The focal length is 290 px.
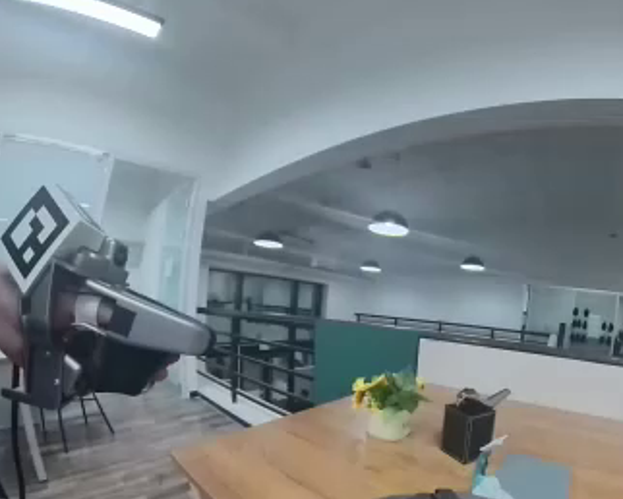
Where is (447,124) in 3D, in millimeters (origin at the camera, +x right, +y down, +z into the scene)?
(680, -730, 1531)

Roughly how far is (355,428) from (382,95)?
1.94 m

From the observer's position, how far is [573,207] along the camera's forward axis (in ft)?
11.03

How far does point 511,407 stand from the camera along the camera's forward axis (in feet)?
2.44

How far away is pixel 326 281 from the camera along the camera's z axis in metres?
6.07

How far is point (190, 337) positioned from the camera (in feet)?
0.73

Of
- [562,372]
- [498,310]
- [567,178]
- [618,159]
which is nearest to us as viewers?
[562,372]

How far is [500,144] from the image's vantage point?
302.9cm

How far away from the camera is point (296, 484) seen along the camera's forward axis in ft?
1.41

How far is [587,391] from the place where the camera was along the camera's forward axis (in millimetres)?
616

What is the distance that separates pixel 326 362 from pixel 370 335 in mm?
369

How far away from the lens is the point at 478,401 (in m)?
0.48

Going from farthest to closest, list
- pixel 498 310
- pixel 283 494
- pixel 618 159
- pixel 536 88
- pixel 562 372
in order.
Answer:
1. pixel 498 310
2. pixel 618 159
3. pixel 536 88
4. pixel 562 372
5. pixel 283 494

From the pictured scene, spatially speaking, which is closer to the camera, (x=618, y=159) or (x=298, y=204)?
(x=618, y=159)

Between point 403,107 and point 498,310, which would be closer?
point 403,107

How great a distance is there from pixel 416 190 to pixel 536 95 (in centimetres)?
328.9

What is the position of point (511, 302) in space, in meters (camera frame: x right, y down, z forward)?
(3.733, 0.833, 4.629)

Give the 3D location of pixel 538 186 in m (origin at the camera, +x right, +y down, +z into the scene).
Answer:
(2.966, -1.110, 3.350)

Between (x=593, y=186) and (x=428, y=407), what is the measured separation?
4.11 meters

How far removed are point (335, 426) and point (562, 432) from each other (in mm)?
669

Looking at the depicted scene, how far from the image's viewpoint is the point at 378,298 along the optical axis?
595.8 cm

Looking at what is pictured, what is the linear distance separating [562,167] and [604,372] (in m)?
3.40

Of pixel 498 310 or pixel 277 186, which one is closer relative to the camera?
pixel 277 186
